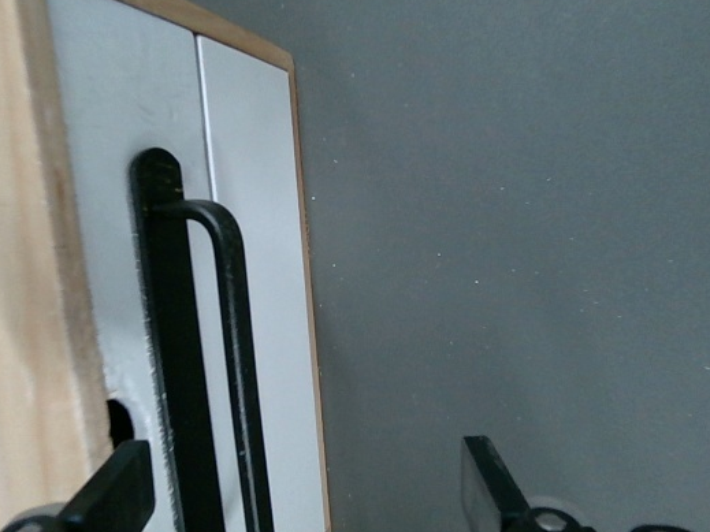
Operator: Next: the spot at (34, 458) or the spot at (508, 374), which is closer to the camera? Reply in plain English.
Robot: The spot at (34, 458) is nearer the lens.
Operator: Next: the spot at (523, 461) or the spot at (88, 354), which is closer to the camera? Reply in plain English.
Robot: The spot at (88, 354) is nearer the lens.
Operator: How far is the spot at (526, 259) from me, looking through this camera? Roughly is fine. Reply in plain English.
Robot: Close to 0.33 meters.
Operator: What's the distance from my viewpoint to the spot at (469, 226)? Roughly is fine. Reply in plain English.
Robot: Somewhere near 0.33 meters.
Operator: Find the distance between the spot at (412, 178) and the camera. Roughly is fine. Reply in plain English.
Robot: Estimated at 0.34 meters.
